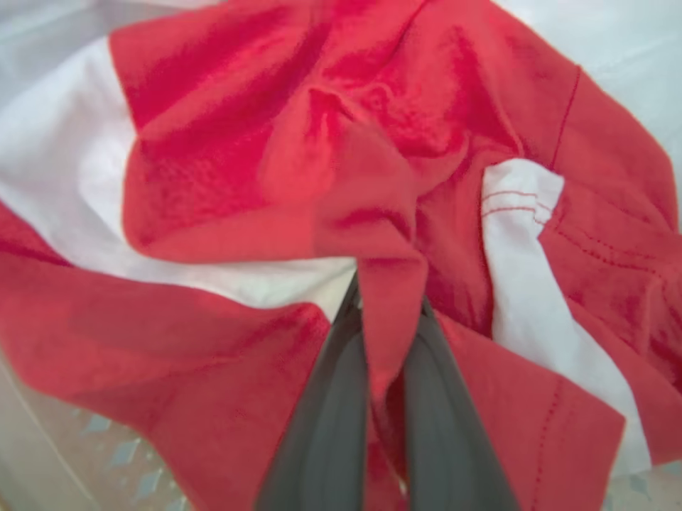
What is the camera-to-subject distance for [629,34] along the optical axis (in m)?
0.115

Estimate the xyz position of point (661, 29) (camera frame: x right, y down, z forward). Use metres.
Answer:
(0.121, -0.086, 0.112)

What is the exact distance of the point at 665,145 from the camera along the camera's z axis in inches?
4.44

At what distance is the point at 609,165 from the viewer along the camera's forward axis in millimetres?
110

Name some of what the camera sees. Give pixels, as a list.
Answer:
- red clothing [240, 141]

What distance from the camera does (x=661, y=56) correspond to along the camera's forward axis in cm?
11.2

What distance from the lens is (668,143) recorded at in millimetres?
112

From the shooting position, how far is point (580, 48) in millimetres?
121

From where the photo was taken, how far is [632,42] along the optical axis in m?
0.115

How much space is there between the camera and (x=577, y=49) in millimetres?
121
